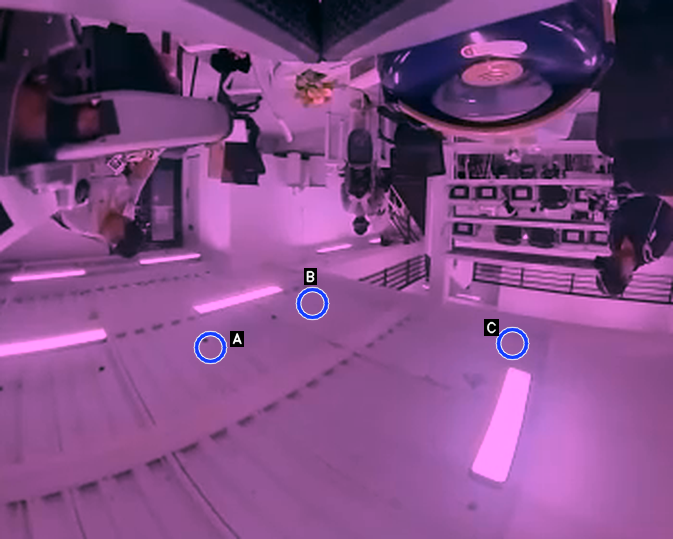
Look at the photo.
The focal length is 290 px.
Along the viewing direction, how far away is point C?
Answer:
3.22 metres
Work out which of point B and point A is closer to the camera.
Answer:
point A
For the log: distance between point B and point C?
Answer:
2.82 metres
